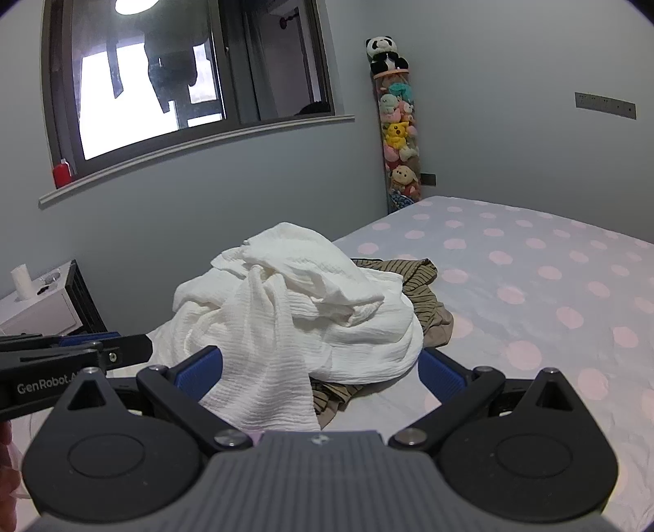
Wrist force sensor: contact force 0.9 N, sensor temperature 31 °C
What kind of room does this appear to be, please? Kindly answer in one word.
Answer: Bedroom
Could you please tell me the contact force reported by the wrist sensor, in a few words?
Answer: 0.9 N
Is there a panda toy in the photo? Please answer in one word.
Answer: Yes
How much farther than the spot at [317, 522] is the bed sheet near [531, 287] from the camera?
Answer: 53.4cm
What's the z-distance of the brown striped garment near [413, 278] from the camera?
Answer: 62.5cm
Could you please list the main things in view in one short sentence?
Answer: A bed with white and brown striped fabric on it, a column of plush toys, a window, a white side table and a black gripper are in view.
